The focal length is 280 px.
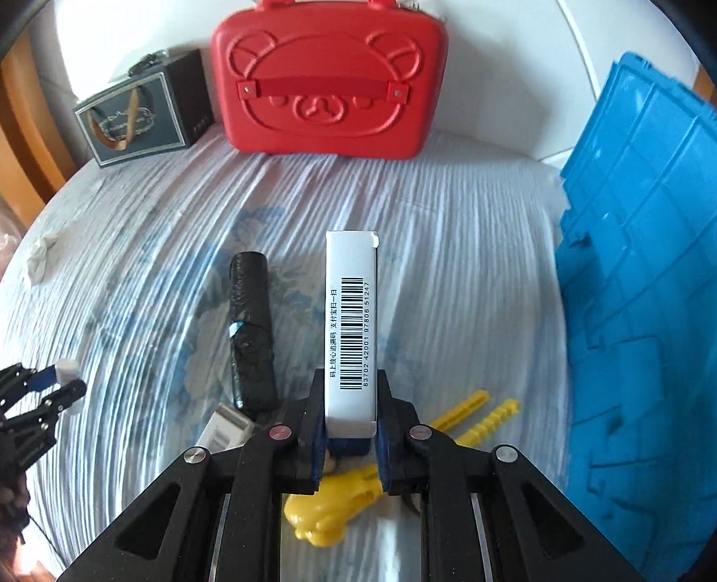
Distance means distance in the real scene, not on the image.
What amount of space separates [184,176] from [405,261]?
362mm

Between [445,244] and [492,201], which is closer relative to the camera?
[445,244]

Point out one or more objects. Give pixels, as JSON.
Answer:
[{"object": "blue crate", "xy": [650, 275]}]

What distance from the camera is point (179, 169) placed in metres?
0.371

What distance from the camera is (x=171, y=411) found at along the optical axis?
0.200m

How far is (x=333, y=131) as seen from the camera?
330mm

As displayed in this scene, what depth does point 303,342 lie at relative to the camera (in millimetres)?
247

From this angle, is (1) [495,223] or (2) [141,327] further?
(1) [495,223]

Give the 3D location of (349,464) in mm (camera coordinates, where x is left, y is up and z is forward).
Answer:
(7, -138, 196)

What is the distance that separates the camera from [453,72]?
1.192 feet

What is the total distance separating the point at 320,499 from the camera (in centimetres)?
14.8

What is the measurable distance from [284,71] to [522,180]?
0.417m

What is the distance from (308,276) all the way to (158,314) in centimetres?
17.0

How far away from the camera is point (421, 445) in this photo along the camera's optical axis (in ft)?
0.218

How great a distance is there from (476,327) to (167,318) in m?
0.319

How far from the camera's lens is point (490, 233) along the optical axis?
336mm

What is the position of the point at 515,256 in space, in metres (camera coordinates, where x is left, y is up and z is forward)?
(-0.202, 0.046, 0.322)

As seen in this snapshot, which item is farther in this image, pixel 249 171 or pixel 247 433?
pixel 249 171
